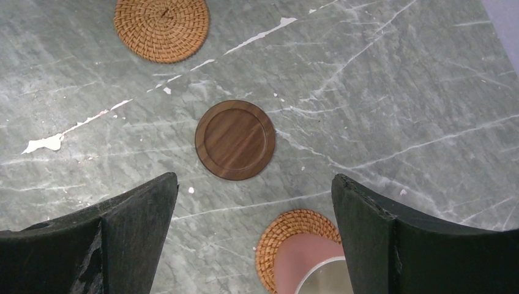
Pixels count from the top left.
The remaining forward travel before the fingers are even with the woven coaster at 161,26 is 202 mm.
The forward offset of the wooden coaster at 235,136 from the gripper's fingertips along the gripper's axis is 118 mm.
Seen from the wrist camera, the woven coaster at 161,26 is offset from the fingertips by 107 mm left.
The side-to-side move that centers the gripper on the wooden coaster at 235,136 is 27 mm left.
